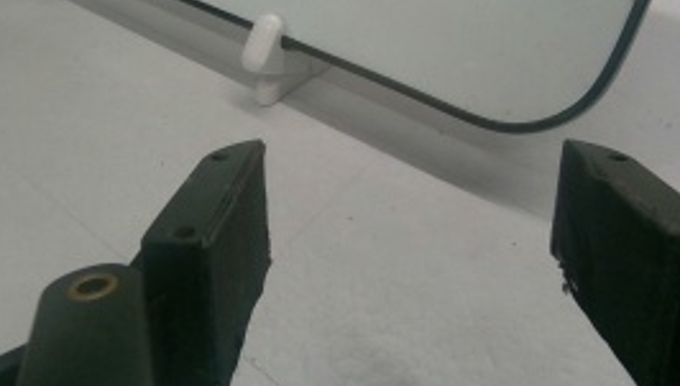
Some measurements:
Is the distance from the camera to the point at (256, 336) smaller than the distance from the camera to the point at (164, 126)? Yep.
I'm wondering how far the point at (164, 126) is from the point at (630, 6). Measure in mm. 171
the camera and the point at (630, 6) less than 120 millimetres apart? Nope.
Does the point at (341, 210) appear deeper in the image than the point at (274, 126)? Nope.
Where along the depth axis is the point at (47, 136), counting from the camera? Measure in mm. 222
What's the camera's distance to the point at (443, 146)? Measure in mm. 207
Please determine how far apart the point at (47, 136) and the point at (256, 336) are. Measure in mm. 127
